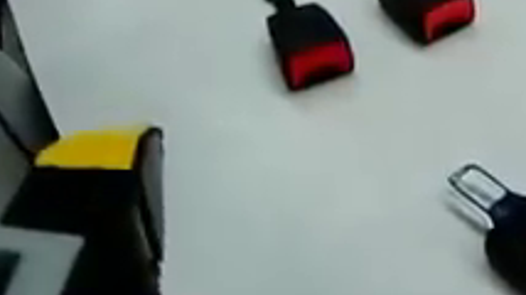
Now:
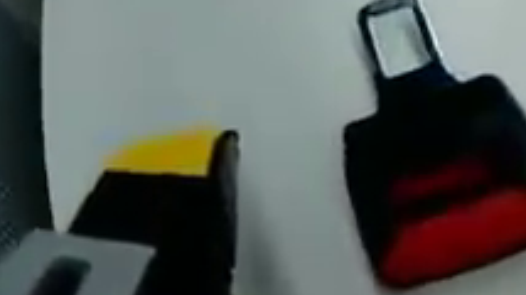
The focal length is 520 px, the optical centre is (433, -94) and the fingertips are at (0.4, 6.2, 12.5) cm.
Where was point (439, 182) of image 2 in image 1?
out of view
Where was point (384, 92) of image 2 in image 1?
[493, 212]
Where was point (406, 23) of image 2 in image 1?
[480, 176]
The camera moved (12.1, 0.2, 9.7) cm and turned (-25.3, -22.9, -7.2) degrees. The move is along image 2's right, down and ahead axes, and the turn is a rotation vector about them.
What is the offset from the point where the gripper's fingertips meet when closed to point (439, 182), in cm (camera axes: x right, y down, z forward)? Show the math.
In image 1: out of view, so can't triangulate
Estimated depth ≈ 10.9 cm
Right of the camera ≈ 0.1 cm
Down from the camera ≈ 6.4 cm
Offset = (right, down, depth) − fingertips = (0.1, 6.4, 10.9) − (0.4, 6.2, 12.5) = (-0.3, 0.2, -1.6) cm
Between the fingers? yes
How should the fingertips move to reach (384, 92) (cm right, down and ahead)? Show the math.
In image 1: (493, 212)
Lens distortion: noticeable, but triangulation still works here
With the camera's turn undone = (493, 212) rotated by (25.3, 22.9, 7.2) degrees = (676, -14)
Shift in x = 676 − 384 = 292 px
Pixels from centre = 676 − 433 = 243 px
Depth = (focal length × move right − pixels from centre × move ahead) / shift = (520 × 12.1 − 243 × 9.7) / 292 = (6292 − 2357.1) / 292 = 3934.9 / 292 = 13.5 cm
Right of the camera ≈ -1.3 cm
Down from the camera ≈ 5.1 cm
Offset = (right, down, depth) − fingertips = (-1.3, 5.1, 13.5) − (0.4, 6.2, 12.5) = (-1.7, -1.1, 1.0) cm
Between the fingers? maybe
